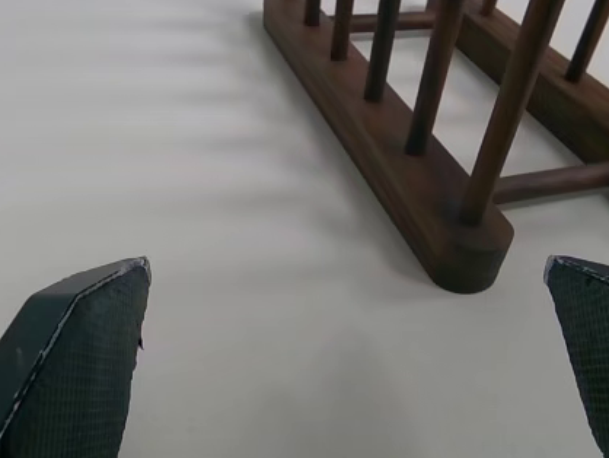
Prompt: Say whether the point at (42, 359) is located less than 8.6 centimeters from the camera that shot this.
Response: Yes

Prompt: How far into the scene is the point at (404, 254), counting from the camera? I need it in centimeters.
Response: About 18.7 centimeters

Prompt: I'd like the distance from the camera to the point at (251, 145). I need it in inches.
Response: About 8.9 inches

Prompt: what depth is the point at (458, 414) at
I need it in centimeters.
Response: About 14.3 centimeters

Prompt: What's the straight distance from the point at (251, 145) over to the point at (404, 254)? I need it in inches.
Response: About 3.1 inches

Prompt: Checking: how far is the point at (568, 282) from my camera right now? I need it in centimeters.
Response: About 9.7 centimeters

